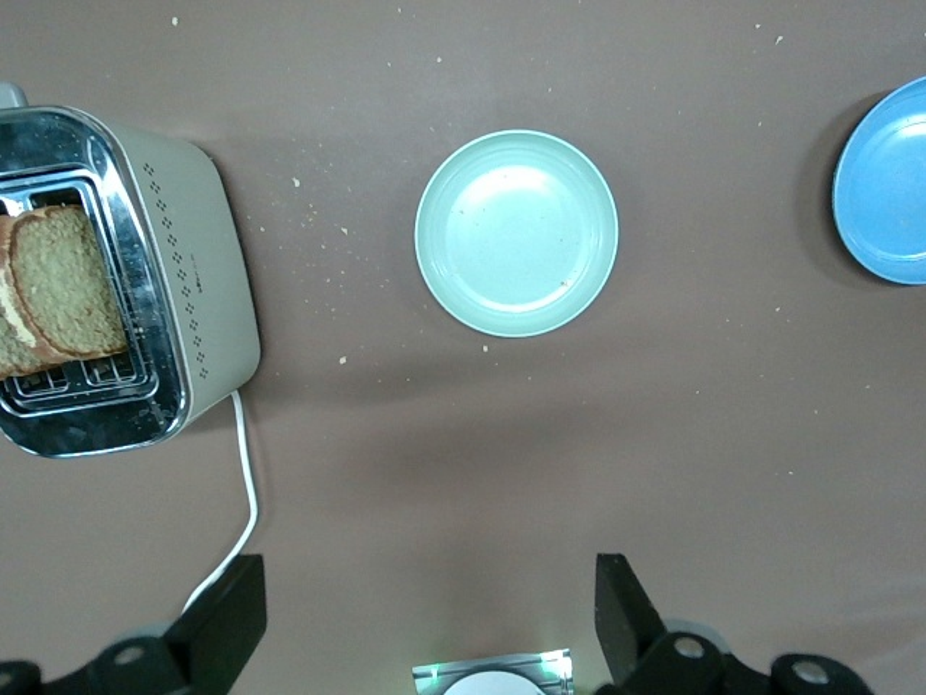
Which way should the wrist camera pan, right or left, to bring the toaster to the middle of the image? left
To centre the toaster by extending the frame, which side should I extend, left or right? left
